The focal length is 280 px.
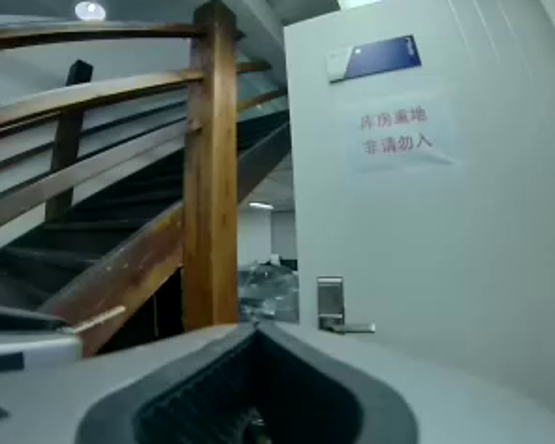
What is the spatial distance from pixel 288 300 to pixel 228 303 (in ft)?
2.331

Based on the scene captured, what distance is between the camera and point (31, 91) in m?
1.365

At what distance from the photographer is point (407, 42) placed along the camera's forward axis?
2.307 feet

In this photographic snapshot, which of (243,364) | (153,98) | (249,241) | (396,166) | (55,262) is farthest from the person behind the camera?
(249,241)

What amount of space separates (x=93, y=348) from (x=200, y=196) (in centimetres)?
58.0

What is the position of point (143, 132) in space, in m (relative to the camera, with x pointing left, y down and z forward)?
(1.161, -0.756, 2.222)

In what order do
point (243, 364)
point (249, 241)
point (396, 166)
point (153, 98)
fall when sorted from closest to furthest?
1. point (243, 364)
2. point (396, 166)
3. point (153, 98)
4. point (249, 241)

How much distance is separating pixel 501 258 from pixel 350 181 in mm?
435

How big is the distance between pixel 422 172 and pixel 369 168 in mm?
139

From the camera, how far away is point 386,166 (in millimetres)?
729

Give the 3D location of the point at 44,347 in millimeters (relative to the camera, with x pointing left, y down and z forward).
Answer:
(126, 74, 125)

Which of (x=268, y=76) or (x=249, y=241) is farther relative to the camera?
(x=249, y=241)

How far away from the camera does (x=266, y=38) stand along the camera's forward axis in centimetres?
131.6

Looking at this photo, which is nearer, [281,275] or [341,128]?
[341,128]

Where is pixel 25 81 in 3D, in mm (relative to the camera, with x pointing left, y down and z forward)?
(1663, -871, 1320)

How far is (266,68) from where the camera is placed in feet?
5.084

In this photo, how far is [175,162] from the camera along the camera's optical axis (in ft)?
6.645

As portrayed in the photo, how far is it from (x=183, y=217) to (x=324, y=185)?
52.0 centimetres

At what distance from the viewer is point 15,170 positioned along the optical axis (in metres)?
1.370

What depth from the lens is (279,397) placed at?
0.099 m

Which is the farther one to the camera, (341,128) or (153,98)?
(153,98)

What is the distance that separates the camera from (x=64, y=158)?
159.4cm

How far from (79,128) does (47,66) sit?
1.695 ft
